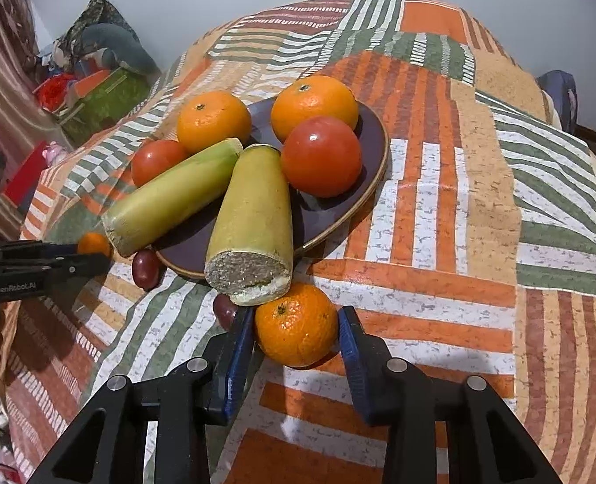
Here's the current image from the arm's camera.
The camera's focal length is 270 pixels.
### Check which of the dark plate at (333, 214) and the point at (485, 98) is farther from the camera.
Seen from the camera, of the dark plate at (333, 214) and the point at (485, 98) the further one is the point at (485, 98).

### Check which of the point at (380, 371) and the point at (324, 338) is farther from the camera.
Seen from the camera, of the point at (380, 371) and the point at (324, 338) the further one is the point at (324, 338).

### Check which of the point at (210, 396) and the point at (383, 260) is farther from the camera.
Seen from the camera, of the point at (210, 396) and the point at (383, 260) the further one is the point at (383, 260).

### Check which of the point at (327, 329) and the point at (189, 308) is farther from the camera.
Seen from the camera, of the point at (327, 329) and the point at (189, 308) the further one is the point at (189, 308).

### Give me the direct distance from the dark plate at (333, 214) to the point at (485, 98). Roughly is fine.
The dark plate at (333, 214) and the point at (485, 98) sit about 284 mm from each other.

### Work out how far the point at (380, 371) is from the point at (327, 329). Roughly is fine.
The distance separating the point at (380, 371) and the point at (327, 329) is roughly 34 mm.

